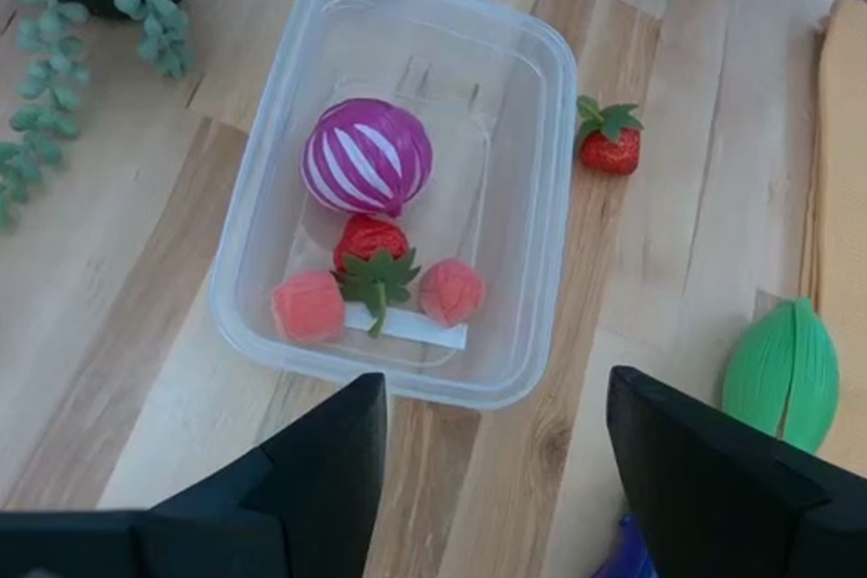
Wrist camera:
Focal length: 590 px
How wide should I open the fingers to get around the striped purple ball, in mm? Roughly 50 mm
